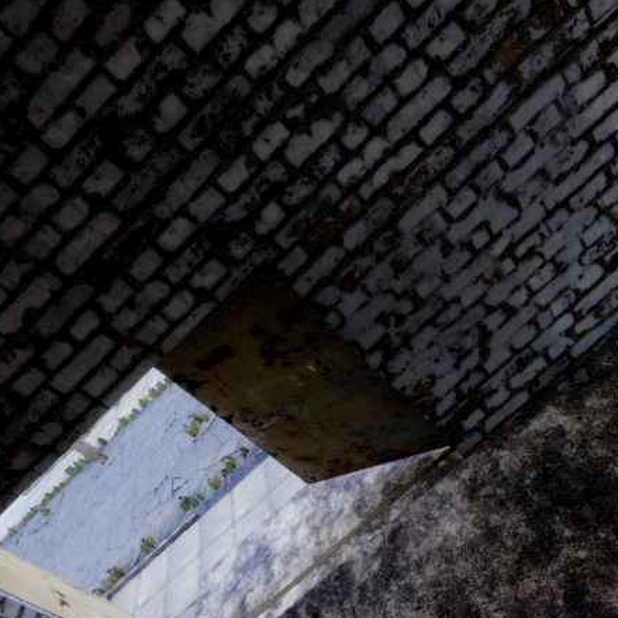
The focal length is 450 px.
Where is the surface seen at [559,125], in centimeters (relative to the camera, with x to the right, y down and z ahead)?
(259, -190, 474)

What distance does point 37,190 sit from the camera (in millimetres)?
3937

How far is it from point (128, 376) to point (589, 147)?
5.47m

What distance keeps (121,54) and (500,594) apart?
6.28 metres

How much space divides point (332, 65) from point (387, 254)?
1890 millimetres

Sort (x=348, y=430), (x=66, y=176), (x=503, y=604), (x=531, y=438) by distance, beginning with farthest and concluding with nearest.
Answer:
(x=348, y=430)
(x=531, y=438)
(x=503, y=604)
(x=66, y=176)

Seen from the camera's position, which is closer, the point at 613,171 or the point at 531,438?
the point at 613,171

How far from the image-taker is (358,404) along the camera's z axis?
620 centimetres

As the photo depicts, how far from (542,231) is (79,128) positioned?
4832mm

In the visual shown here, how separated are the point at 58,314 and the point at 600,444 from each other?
5908 mm

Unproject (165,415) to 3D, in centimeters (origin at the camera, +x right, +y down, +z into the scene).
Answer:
(-526, 391, 1632)

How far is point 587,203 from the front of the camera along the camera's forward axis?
5127mm

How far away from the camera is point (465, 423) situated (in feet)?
19.3

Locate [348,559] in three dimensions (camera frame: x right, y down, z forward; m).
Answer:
(0.54, 3.49, 6.28)

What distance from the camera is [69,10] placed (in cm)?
355

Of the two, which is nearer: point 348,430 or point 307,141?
point 307,141

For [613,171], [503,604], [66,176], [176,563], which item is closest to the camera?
[66,176]

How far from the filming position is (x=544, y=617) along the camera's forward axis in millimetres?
4365

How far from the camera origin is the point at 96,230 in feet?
13.6

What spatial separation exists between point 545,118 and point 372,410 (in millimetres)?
3992

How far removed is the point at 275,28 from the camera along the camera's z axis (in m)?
3.89

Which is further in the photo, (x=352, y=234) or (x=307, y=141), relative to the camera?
(x=352, y=234)

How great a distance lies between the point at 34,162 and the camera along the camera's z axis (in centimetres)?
386
